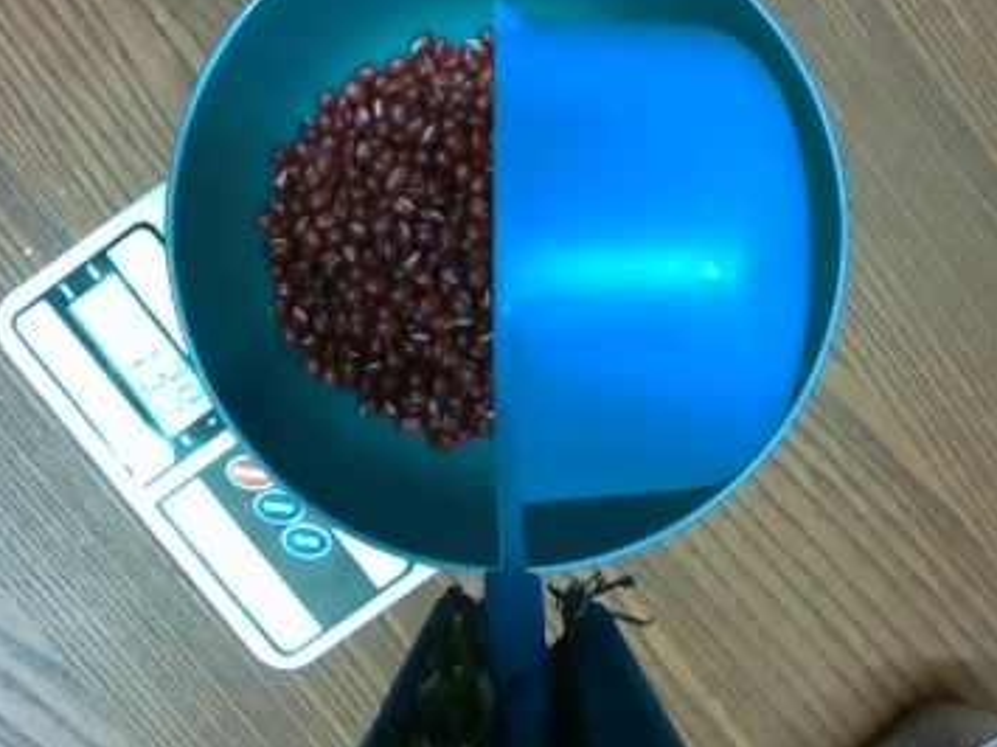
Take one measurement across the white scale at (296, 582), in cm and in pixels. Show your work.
True size ≈ 15.2 cm
Edge pixels: (71, 251), (343, 636)
Apparent size = √((343 - 71)² + (636 - 251)²) = 471 px
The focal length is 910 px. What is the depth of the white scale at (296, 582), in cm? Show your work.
Depth = focal length · true size / apparent size = 910 · 15.2 / 471 = 29.4 cm
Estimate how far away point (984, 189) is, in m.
0.354
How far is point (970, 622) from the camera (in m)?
0.360
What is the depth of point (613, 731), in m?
0.064
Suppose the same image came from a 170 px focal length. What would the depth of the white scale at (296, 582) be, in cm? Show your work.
Depth = focal length · true size / apparent size = 170 · 15.2 / 471 = 5.5 cm
